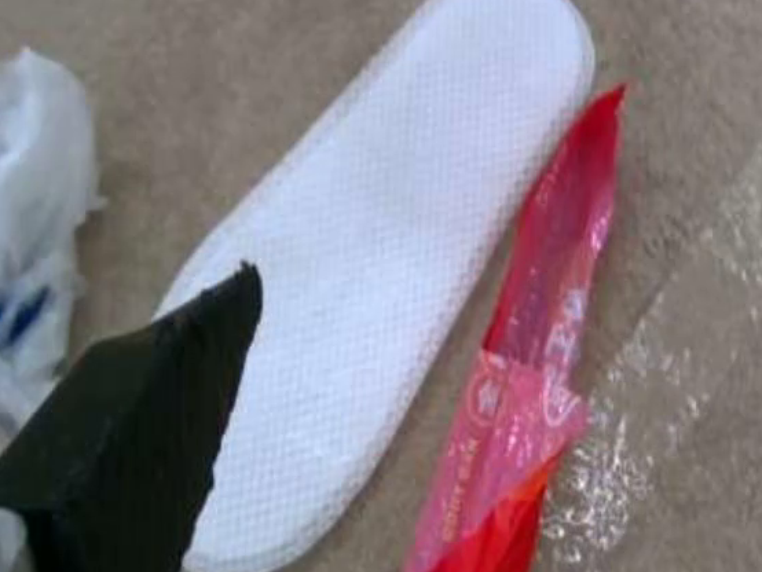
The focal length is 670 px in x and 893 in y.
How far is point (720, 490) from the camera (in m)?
0.297
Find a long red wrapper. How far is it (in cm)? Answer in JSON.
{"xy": [516, 400], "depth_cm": 27.3}
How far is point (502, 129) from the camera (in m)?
0.322
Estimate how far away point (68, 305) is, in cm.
30.4
